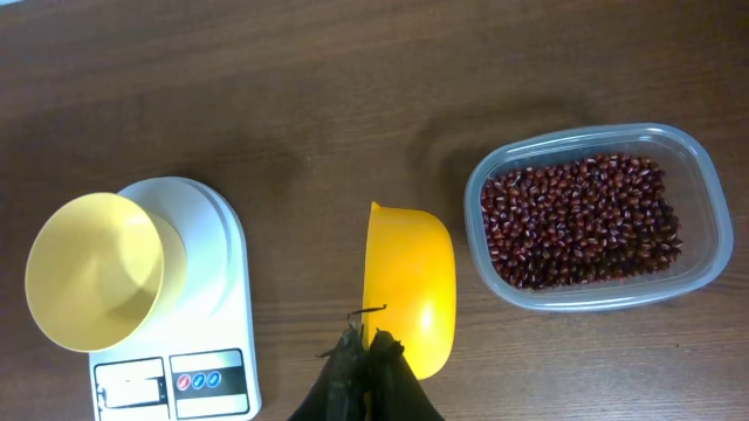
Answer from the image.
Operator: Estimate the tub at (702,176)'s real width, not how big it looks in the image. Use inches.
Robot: 6.5
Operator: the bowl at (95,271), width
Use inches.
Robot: 4.8
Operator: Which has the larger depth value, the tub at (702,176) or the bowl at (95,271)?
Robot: bowl
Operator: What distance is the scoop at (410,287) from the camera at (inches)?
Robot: 4.5
